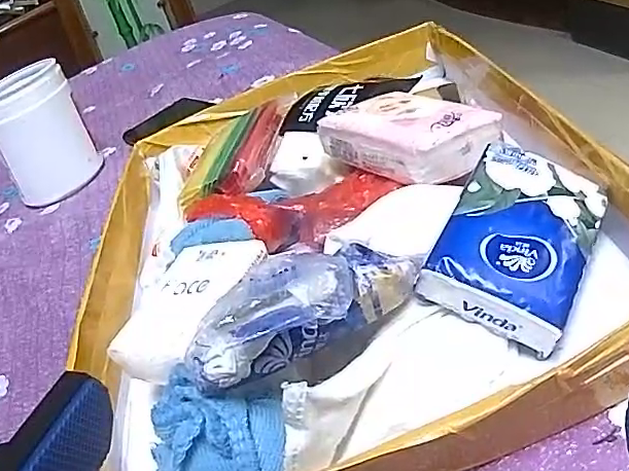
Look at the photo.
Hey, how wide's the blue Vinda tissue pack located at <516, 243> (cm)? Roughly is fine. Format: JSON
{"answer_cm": 5}

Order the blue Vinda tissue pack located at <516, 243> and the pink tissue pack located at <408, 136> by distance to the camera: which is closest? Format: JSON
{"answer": "blue Vinda tissue pack"}

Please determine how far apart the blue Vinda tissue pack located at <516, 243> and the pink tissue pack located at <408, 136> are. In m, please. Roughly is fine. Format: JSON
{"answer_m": 0.08}

